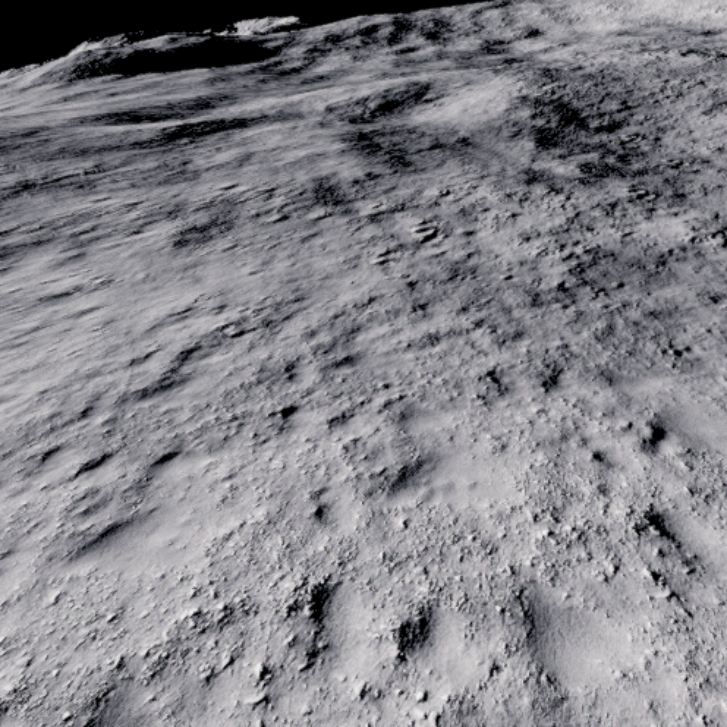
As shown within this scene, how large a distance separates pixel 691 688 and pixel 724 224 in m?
19.9

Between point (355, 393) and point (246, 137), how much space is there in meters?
42.1

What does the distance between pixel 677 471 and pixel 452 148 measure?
33212 mm

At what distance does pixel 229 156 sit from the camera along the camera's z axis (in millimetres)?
36463

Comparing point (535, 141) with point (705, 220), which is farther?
point (535, 141)

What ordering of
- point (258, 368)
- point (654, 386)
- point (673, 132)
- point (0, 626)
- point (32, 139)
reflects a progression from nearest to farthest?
1. point (0, 626)
2. point (654, 386)
3. point (258, 368)
4. point (673, 132)
5. point (32, 139)

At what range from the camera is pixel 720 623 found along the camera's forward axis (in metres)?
4.53

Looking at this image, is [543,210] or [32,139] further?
[32,139]

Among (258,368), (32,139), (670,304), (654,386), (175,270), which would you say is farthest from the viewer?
(32,139)

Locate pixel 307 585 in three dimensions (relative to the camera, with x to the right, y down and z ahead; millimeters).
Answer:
(-634, 2467, 5126)

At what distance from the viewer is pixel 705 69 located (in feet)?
166

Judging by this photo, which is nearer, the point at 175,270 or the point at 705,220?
the point at 175,270

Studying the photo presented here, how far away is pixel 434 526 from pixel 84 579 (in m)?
4.24

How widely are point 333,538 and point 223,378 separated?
5.31 meters

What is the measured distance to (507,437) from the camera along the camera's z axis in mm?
7535

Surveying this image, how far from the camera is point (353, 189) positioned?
1041 inches

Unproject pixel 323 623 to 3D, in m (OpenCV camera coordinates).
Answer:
(-0.42, 2.65, 4.69)

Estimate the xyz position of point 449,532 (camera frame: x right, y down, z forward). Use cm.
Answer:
(104, 208, 574)

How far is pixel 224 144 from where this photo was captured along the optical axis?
135 ft

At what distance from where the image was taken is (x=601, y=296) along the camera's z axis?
43.3ft

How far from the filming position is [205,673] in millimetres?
4271

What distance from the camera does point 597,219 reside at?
65.1ft

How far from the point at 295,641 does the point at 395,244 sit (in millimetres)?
15854
